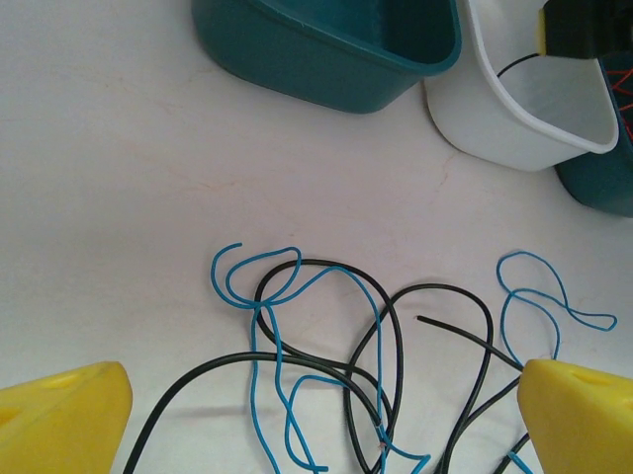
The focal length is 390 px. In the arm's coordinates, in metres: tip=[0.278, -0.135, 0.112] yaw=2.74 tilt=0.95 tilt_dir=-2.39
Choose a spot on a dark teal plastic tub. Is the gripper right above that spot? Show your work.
Dark teal plastic tub: pixel (343, 54)
Where the gripper would land: (215, 389)
Gap right in the picture ≈ 0.035 m
Gap up in the picture ≈ 0.161 m
Picture right, in the arm's axes = (cos(yaw), sin(yaw)) = (cos(2.74), sin(2.74)) = (-0.920, 0.391)
Picture up, in the arm's axes = (-sin(yaw), cos(yaw)) = (-0.391, -0.920)
Move = gap right × picture right + gap up × picture up = 0.035 × (-0.920, 0.391) + 0.161 × (-0.391, -0.920) = (-0.095, -0.134) m
Target = tip + move = (0.278, -0.135) + (-0.095, -0.134) = (0.183, -0.269) m
Distance to move = √((-0.095)² + (-0.134)²) = 0.164 m
Lined up (within 0.02 m)? 0.164 ≥ 0.02, so no
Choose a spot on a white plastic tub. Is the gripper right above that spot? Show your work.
White plastic tub: pixel (510, 127)
Where the gripper would land: (215, 389)
Gap right in the picture ≈ 0.174 m
Gap up in the picture ≈ 0.168 m
Picture right, in the arm's axes = (cos(yaw), sin(yaw)) = (cos(2.74), sin(2.74)) = (-0.920, 0.391)
Picture up, in the arm's axes = (-sin(yaw), cos(yaw)) = (-0.391, -0.920)
Move = gap right × picture right + gap up × picture up = 0.174 × (-0.920, 0.391) + 0.168 × (-0.391, -0.920) = (-0.226, -0.087) m
Target = tip + move = (0.278, -0.135) + (-0.226, -0.087) = (0.052, -0.222) m
Distance to move = √((-0.226)² + (-0.087)²) = 0.242 m
Lined up (within 0.02 m)? 0.242 ≥ 0.02, so no
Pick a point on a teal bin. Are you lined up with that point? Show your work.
Teal bin: pixel (598, 180)
Where the gripper would land: (215, 389)
Gap right in the picture ≈ 0.309 m
Gap up in the picture ≈ 0.171 m
Picture right, in the arm's axes = (cos(yaw), sin(yaw)) = (cos(2.74), sin(2.74)) = (-0.920, 0.391)
Picture up, in the arm's axes = (-sin(yaw), cos(yaw)) = (-0.391, -0.920)
Move = gap right × picture right + gap up × picture up = 0.309 × (-0.920, 0.391) + 0.171 × (-0.391, -0.920) = (-0.351, -0.037) m
Target = tip + move = (0.278, -0.135) + (-0.351, -0.037) = (-0.073, -0.172) m
Distance to move = √((-0.351)² + (-0.037)²) = 0.353 m
Lined up (within 0.02 m)? 0.353 ≥ 0.02, so no
